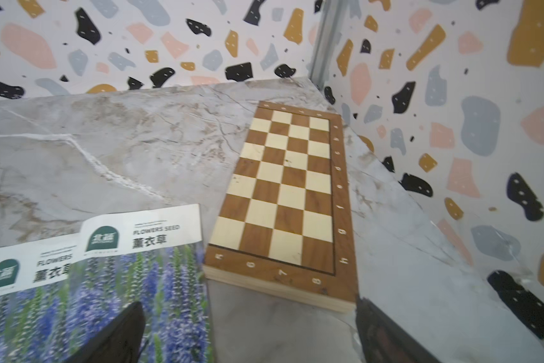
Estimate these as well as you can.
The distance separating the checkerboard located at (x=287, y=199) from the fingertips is 12.7 centimeters.
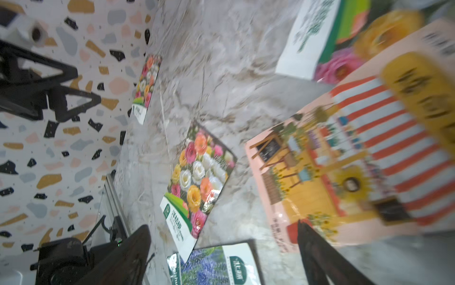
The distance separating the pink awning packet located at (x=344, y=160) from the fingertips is 10.9 centimeters.
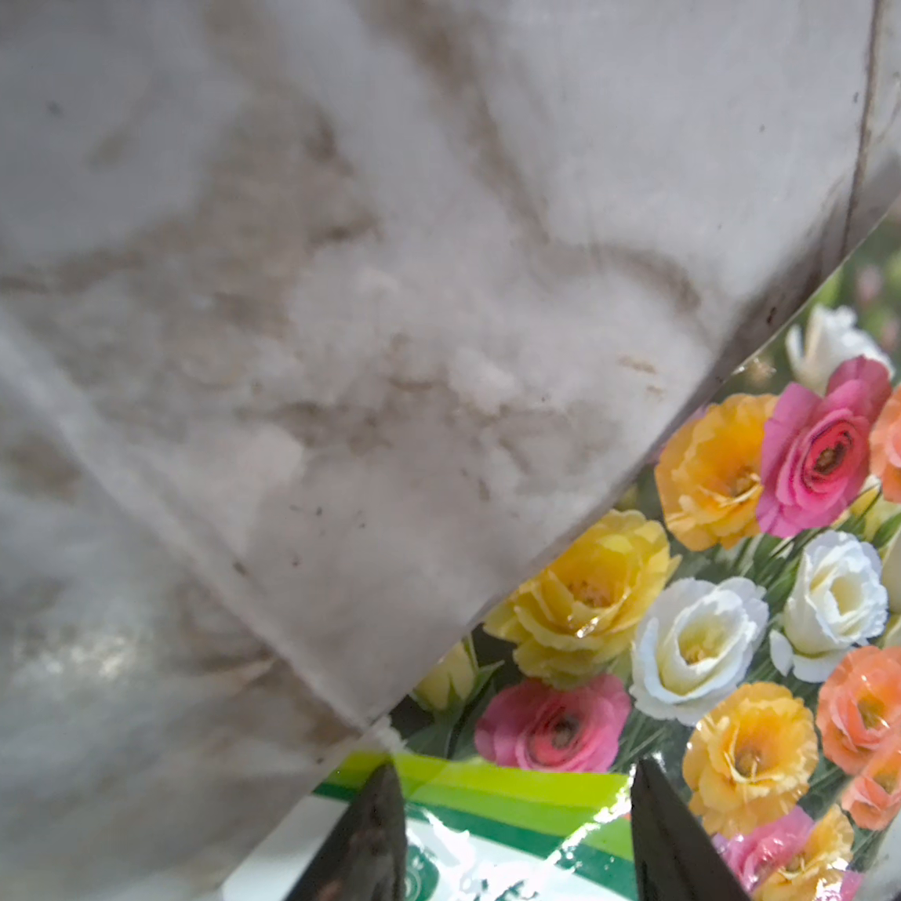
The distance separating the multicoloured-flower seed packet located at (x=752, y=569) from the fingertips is 5.8 centimeters.
